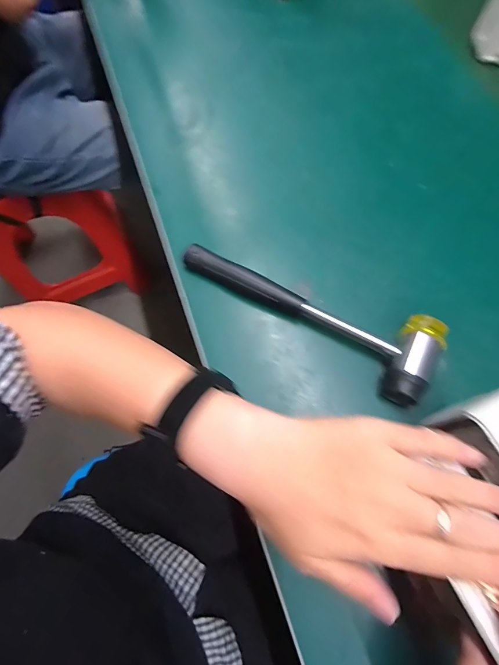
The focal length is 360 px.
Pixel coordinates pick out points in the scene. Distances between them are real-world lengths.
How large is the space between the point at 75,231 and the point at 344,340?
1116mm

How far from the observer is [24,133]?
2.063 feet

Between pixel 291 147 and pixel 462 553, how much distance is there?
1.466 ft

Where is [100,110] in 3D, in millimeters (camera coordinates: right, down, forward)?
(-274, -407, 655)

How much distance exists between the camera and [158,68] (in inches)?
19.62

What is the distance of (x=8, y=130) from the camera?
61.9cm

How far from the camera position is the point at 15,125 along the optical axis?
24.37 inches

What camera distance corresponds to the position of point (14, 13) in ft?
1.607

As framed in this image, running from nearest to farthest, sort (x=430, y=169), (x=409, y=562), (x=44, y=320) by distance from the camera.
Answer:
(x=409, y=562)
(x=44, y=320)
(x=430, y=169)

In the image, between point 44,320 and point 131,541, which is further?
point 131,541

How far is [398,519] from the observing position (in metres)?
0.187

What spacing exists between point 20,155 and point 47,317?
55.0 cm

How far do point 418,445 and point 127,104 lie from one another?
0.520 m

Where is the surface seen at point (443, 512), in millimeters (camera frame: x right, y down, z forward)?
(102, 94, 188)

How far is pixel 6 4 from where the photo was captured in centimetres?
47.5

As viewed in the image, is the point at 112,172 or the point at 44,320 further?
the point at 112,172

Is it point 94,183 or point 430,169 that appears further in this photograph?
point 94,183

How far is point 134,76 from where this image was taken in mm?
490

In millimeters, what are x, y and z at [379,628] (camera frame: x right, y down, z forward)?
(98, 222, 268)

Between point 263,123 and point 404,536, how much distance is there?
0.466 metres

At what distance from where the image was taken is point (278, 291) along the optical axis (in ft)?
1.159

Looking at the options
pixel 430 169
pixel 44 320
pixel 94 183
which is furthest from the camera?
pixel 94 183

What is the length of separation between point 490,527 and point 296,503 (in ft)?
0.336
